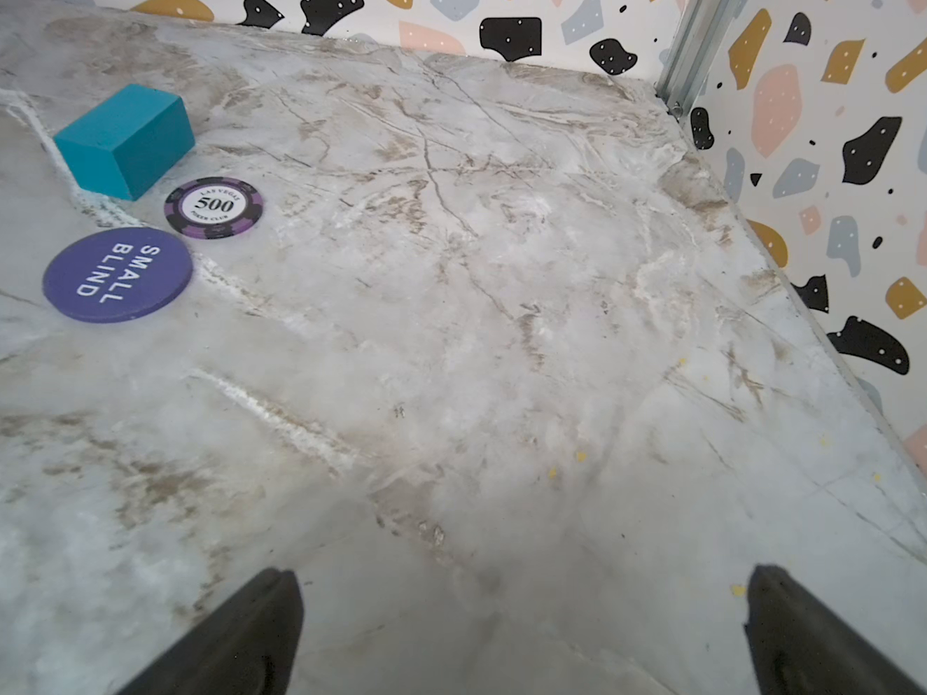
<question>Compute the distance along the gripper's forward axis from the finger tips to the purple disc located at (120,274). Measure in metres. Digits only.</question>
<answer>0.114</answer>
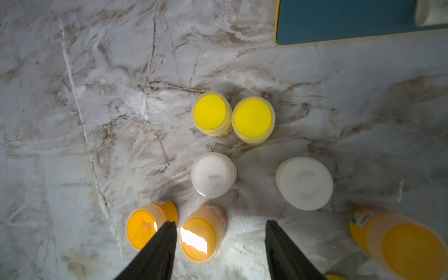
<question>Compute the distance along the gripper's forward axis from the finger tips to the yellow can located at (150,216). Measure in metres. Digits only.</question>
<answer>0.028</answer>
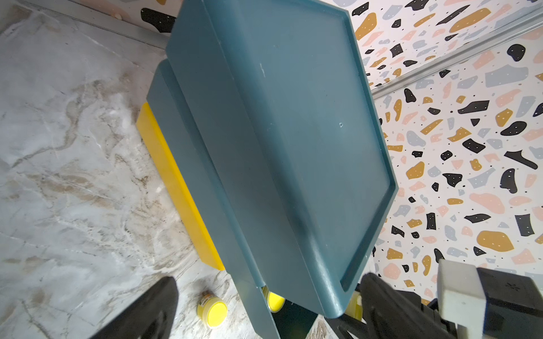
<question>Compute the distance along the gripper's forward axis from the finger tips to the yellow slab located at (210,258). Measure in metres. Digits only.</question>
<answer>0.110</answer>
